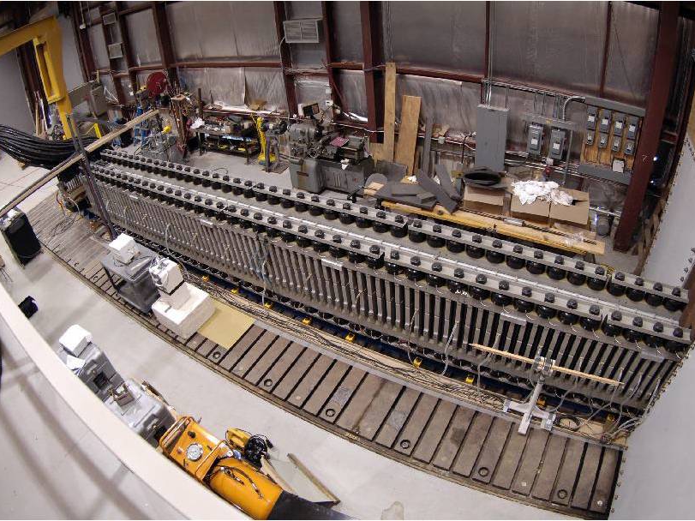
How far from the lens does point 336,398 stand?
5.13m

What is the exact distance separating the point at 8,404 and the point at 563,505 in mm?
4124

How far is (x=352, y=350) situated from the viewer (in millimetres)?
5551

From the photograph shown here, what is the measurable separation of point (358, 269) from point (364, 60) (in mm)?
5338

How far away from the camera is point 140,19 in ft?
38.5

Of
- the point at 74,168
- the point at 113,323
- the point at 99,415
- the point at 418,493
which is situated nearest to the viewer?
the point at 99,415

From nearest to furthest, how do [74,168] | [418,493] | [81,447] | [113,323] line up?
[81,447] → [418,493] → [113,323] → [74,168]

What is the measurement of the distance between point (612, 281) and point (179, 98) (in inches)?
405

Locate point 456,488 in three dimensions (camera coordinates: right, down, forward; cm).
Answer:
(95, 200, 436)

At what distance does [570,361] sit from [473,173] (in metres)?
4.16

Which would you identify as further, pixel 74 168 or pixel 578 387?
pixel 74 168

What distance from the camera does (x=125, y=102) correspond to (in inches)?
531

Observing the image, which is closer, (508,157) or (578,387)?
(578,387)

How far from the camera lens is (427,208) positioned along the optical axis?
7.86 metres

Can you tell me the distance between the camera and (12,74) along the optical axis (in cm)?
1428

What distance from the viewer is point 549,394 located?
4857mm

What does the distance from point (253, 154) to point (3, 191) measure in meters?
5.49

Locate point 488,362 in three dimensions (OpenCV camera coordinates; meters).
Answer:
(1.42, 1.02, 5.01)

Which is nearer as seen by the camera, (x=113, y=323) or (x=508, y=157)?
(x=113, y=323)

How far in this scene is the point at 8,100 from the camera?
14321 mm

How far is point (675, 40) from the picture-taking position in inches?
237

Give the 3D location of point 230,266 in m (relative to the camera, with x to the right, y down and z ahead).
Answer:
(-1.61, 0.09, 6.69)

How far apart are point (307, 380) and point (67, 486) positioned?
124 inches
